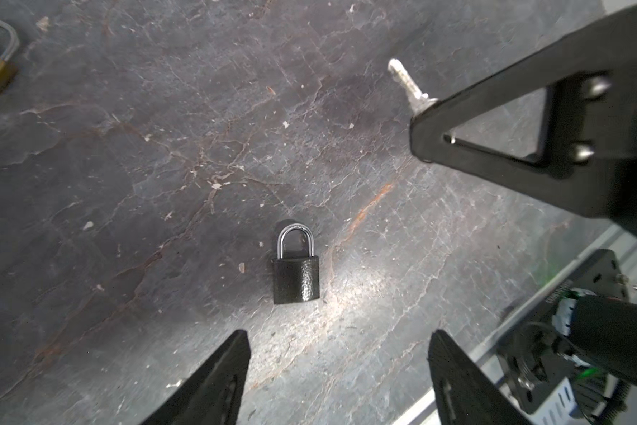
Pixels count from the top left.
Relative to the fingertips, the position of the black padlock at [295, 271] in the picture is higher.
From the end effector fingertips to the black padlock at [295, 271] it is 8 centimetres.
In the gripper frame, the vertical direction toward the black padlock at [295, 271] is down.
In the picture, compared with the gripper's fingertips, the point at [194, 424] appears lower.
